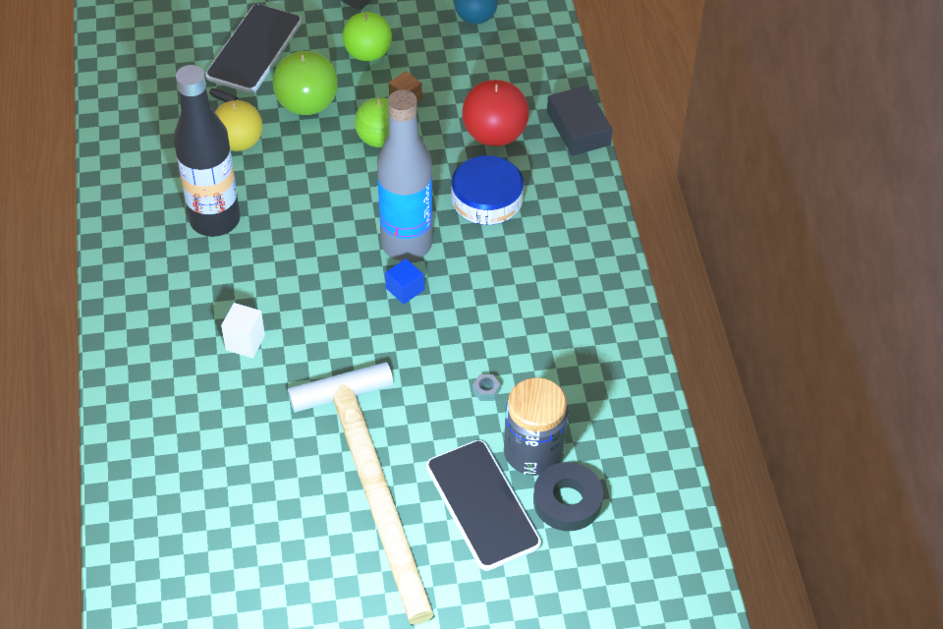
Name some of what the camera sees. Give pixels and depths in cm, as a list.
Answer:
- block (243, 330): 175.1 cm

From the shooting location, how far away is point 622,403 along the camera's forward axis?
1.75 metres

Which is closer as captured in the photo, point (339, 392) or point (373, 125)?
point (339, 392)

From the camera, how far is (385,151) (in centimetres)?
175.4

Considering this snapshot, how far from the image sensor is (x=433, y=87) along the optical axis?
6.692ft

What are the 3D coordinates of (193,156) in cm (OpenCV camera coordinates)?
(-30.5, -17.3, 178.1)

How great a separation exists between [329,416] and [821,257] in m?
0.90

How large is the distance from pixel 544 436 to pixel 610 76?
178.1 centimetres

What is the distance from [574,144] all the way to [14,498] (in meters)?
1.25

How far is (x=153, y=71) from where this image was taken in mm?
2052

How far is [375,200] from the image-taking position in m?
1.93

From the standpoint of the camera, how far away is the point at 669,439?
172.8cm

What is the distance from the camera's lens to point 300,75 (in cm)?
195.3

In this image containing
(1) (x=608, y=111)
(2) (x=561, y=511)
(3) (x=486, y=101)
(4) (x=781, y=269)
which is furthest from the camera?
(1) (x=608, y=111)

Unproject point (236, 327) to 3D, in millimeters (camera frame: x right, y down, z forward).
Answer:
(-254, 14, 1754)

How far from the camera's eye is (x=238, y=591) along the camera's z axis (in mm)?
1614

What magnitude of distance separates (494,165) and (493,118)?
58mm

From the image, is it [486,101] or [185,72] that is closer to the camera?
[185,72]
